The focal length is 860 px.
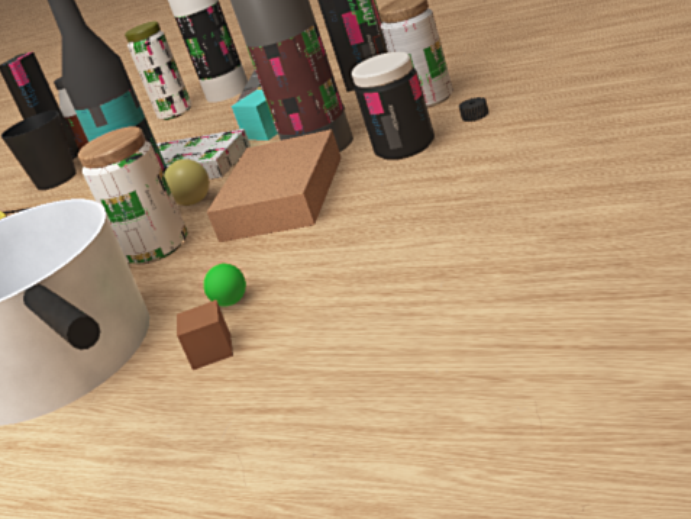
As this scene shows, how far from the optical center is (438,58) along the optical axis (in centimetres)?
106.1

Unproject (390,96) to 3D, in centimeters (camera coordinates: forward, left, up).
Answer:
(93.3, -4.9, 17.7)

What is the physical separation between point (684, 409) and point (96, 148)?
62.0 centimetres

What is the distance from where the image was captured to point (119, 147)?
2.873 ft

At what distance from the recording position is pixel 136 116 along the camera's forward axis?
1.024m

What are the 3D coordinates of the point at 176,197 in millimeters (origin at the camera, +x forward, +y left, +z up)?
(1020, 202, 73)

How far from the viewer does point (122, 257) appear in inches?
31.35

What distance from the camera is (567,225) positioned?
2.481 ft

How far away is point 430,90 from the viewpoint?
1.071 m

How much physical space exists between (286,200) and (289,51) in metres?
0.200

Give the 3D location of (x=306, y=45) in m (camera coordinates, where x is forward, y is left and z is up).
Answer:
(0.984, 0.045, 0.247)

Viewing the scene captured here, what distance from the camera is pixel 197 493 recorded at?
0.601 m

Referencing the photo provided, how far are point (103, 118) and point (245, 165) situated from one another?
181 mm

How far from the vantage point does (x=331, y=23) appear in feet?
3.885

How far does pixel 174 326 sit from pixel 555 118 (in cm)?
46.7

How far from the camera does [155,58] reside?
1.333 meters
